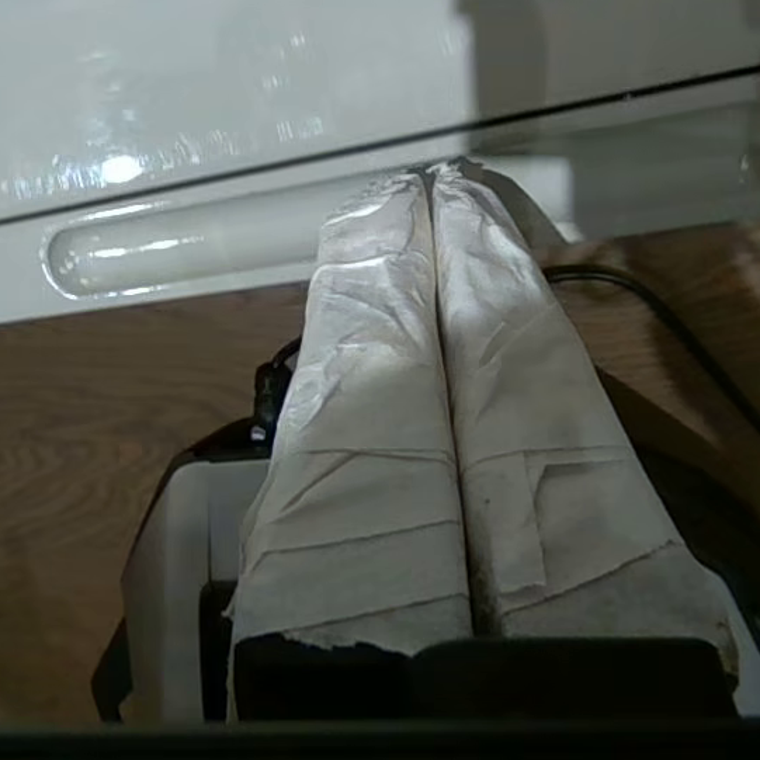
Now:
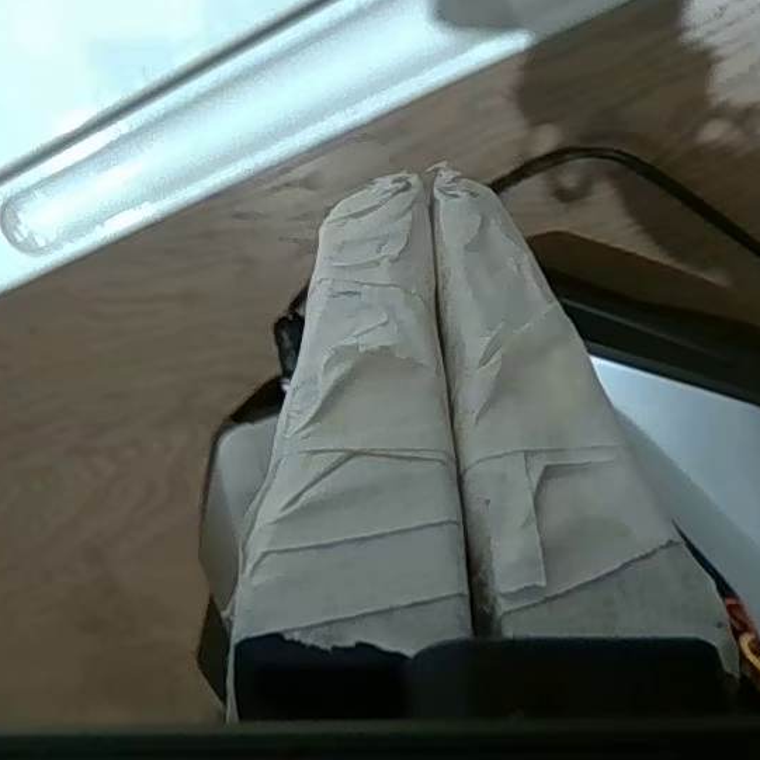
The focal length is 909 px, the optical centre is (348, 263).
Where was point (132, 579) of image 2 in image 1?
[46, 578]
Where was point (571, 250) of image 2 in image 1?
hidden
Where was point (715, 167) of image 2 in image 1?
[727, 321]
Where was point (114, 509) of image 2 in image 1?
[47, 503]
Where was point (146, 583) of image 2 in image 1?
[59, 586]
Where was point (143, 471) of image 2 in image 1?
[87, 473]
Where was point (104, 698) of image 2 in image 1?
out of view
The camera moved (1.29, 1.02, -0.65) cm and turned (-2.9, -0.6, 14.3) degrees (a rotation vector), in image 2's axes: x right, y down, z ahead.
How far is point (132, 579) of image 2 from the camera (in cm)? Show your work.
Match in image 1: (46, 578)
Lens distortion: small
Corrected for the turn = (46, 578) rotated by (2.9, 0.6, -14.3) degrees = (141, 589)
Shift in y = 589 - 579 = 10 px
Pixels from centre = 589 - 263 = 326 px
Depth = (focal length * move down - pixels from centre * move ahead) / shift = (909 * 1.02 - 326 * (-0.65)) / 10 = (927.18 - (-211.9)) / 10 = 1139.08 / 10 = 113.9 cm
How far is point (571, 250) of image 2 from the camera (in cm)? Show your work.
Match in image 1: hidden, so can't triangulate
Estimated depth: about 79.7 cm
